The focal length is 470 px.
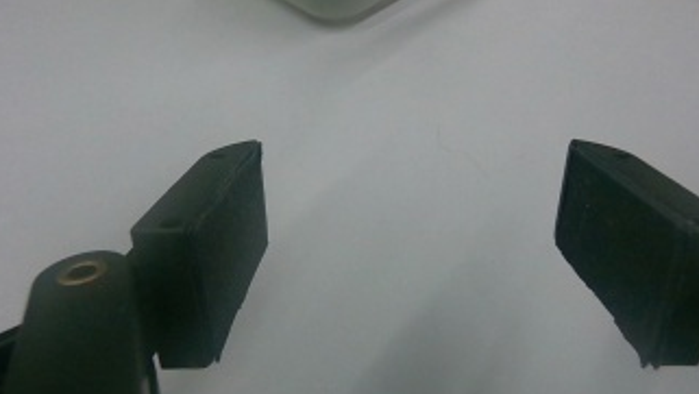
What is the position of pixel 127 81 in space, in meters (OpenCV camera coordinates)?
(-0.109, -0.057, 0.240)

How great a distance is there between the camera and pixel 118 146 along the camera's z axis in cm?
20.8

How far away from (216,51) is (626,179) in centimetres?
21.7

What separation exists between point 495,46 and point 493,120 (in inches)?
2.16

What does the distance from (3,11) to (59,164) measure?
0.167 m

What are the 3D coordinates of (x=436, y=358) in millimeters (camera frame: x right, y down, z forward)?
(25, 46, 133)

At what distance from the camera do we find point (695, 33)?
0.215m

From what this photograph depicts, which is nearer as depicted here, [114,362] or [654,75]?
[114,362]

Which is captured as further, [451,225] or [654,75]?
[654,75]

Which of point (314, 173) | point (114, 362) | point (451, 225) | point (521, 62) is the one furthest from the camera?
point (521, 62)

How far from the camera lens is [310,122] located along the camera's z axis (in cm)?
20.5

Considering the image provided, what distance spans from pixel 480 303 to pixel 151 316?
97mm

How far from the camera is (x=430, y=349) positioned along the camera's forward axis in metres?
0.135

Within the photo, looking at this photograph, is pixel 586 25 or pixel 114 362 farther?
pixel 586 25

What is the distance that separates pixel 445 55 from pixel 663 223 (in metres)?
0.170

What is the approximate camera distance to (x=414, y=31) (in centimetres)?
24.1

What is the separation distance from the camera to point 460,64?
21.9cm

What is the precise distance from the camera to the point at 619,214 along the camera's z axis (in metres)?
0.082

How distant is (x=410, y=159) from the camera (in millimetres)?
184

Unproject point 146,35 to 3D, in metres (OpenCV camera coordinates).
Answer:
(-0.111, -0.089, 0.266)

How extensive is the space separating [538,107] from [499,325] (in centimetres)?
10.2

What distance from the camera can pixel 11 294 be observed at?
16.5 centimetres

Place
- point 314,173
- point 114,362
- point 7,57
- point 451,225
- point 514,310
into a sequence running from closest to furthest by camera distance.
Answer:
point 114,362, point 514,310, point 451,225, point 314,173, point 7,57
